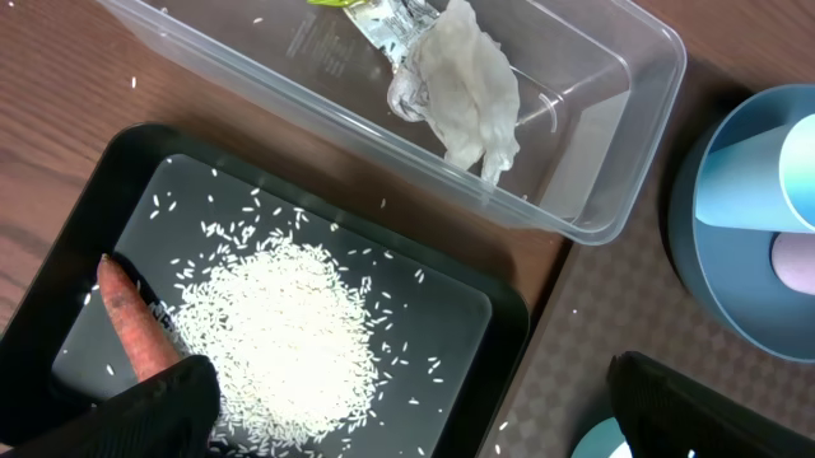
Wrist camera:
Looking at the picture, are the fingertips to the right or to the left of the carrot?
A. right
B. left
A. right
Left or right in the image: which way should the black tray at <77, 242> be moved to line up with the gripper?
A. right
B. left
A. right
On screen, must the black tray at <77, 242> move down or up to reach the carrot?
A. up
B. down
B. down
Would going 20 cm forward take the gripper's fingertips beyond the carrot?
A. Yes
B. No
A. Yes
